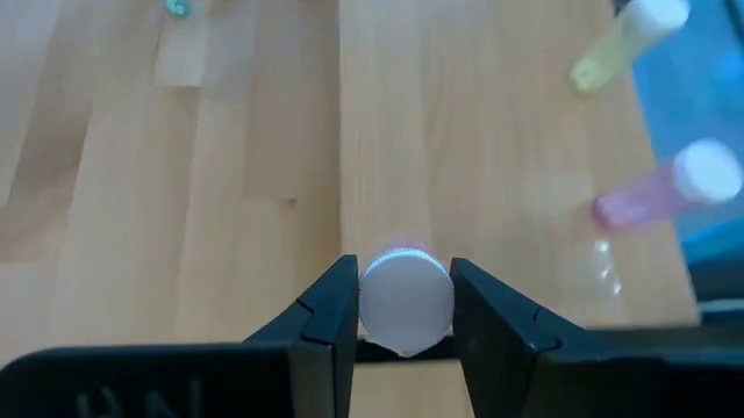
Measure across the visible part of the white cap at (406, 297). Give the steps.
Physical span ≈ 3.0 cm
Edge pixels: (406, 249), (406, 355)
Span in the image = 355 - 249 = 106 px
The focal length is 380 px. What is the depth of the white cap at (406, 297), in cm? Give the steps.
Distance = focal length * physical span / span in the image = 380 * 3.0 / 106 = 10.8 cm
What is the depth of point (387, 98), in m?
0.221
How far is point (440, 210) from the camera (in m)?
0.205
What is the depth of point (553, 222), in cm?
21.2
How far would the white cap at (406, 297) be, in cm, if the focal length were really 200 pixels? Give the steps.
Distance = focal length * physical span / span in the image = 200 * 3.0 / 106 = 5.7 cm
